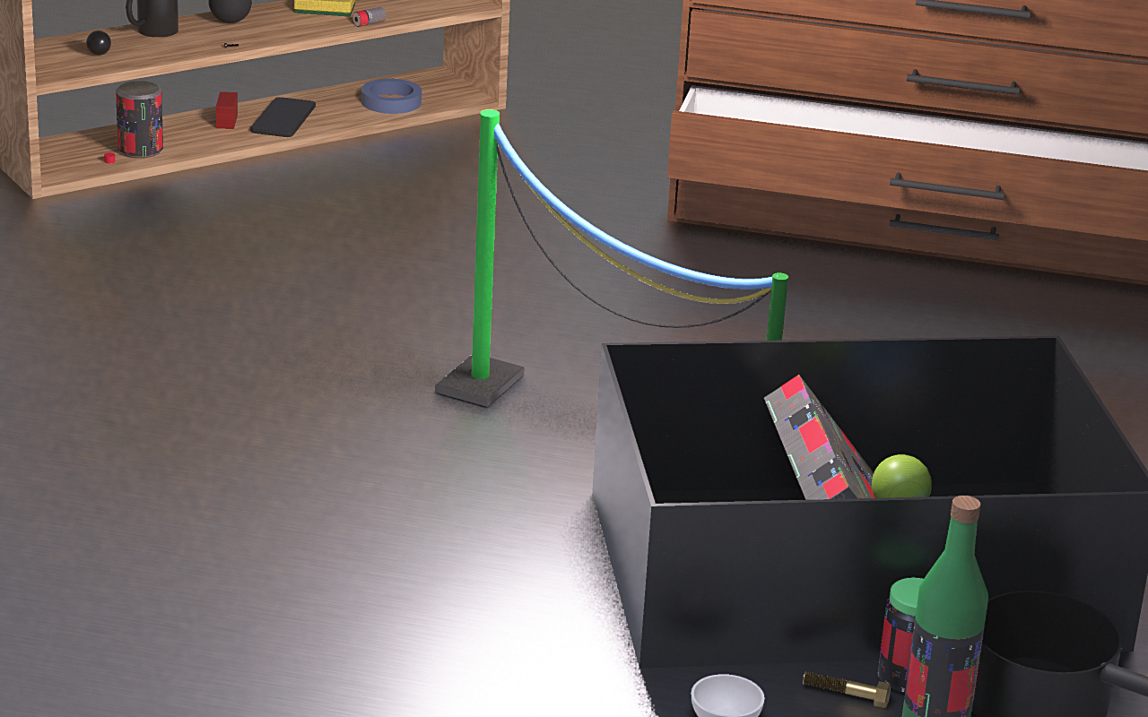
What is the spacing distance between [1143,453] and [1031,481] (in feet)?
0.649

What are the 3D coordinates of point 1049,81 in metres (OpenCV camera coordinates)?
(0.719, -0.420, 3.808)

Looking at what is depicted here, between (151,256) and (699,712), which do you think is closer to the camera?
(699,712)

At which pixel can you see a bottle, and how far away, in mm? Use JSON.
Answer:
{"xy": [949, 625], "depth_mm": 2742}

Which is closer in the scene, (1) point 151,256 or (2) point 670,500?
(2) point 670,500

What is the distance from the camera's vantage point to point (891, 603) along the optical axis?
287.9 centimetres

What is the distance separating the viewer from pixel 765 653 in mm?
2947

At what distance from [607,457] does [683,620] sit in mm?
309

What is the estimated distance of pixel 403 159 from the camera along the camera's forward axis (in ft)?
13.875

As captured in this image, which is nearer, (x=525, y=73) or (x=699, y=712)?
(x=699, y=712)

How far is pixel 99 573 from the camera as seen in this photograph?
3056mm

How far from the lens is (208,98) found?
14.523 ft

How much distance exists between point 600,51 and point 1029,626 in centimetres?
203.5

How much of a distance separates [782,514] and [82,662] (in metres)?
0.819

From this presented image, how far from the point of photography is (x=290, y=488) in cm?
325.5

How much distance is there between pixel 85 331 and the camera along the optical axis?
3617mm

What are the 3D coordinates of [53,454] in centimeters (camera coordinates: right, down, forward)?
(-68.3, 12.6, 330.2)

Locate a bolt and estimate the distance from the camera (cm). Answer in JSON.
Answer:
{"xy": [851, 687], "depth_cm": 288.9}

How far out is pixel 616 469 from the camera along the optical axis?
121.14 inches
